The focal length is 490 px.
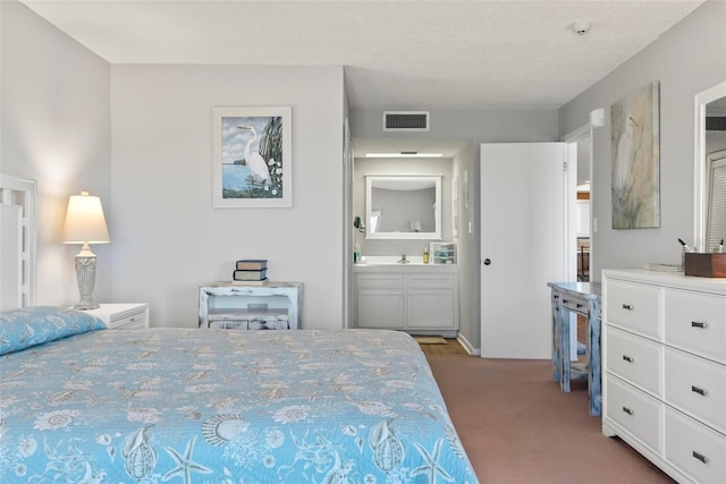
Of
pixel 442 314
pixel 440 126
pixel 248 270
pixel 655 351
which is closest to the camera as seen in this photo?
pixel 655 351

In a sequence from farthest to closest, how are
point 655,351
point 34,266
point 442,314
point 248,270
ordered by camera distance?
point 442,314 → point 248,270 → point 34,266 → point 655,351

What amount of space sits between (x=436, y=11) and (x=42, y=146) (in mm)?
2410

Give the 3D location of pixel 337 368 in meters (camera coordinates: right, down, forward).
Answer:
(-0.09, 0.46, 1.77)

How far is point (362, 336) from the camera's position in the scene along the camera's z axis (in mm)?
2381

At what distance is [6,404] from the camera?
4.58ft

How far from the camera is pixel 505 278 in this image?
4.67 meters

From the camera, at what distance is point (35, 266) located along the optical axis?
2.84m

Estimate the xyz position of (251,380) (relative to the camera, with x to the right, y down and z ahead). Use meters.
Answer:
(-0.37, 0.46, 1.65)

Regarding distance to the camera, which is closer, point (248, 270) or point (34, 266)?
point (34, 266)

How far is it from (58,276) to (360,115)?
2.96 m

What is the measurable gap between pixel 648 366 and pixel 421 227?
409 cm

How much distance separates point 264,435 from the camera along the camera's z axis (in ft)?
4.12

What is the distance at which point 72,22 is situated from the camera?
9.70 ft

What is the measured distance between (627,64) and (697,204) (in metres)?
1.32

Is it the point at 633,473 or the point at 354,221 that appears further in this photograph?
the point at 354,221

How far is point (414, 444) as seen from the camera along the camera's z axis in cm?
124

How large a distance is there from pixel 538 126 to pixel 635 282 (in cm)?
273

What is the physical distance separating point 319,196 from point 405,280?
2.37 m

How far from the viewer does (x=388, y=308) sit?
18.9 ft

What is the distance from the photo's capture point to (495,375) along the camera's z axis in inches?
161

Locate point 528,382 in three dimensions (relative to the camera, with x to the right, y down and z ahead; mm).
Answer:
(1298, 1106, 3883)

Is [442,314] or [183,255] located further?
[442,314]
